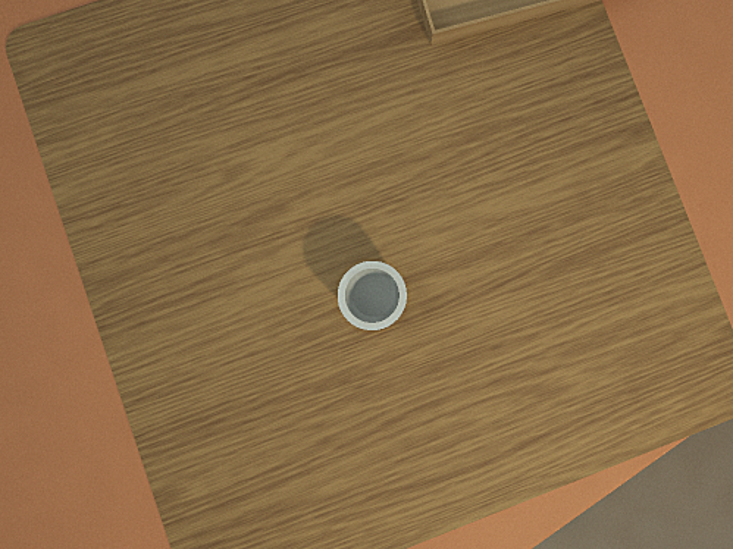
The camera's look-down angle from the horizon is 87 deg.
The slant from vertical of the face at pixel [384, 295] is 90 deg.
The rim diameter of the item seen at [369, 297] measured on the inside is 4 centimeters.
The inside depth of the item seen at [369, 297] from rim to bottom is 3 centimeters.
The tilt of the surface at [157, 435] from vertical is 90 deg.
